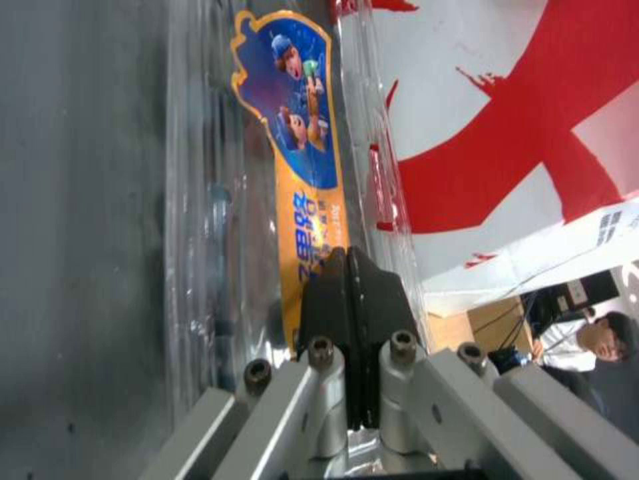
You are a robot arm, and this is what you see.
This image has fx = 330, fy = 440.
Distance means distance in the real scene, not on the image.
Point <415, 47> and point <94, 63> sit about 23.1 cm from each other.
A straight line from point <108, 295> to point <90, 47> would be 6.9 cm long.
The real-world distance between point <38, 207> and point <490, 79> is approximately 25.7 cm.
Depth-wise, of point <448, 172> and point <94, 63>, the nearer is point <94, 63>.
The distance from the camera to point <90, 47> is 11.6 cm.
